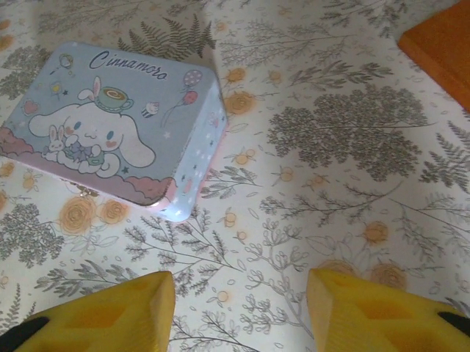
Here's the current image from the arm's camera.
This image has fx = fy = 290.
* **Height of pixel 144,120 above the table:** 7.5 cm.
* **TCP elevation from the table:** 16.5 cm.
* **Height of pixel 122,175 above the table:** 7.4 cm.
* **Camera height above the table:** 26.4 cm.
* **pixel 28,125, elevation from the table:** 7.5 cm.
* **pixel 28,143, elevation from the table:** 7.5 cm.
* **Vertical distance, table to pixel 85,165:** 7.4 cm.
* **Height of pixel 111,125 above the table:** 7.5 cm.
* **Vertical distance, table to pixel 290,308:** 0.0 cm.
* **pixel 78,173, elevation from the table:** 7.5 cm.
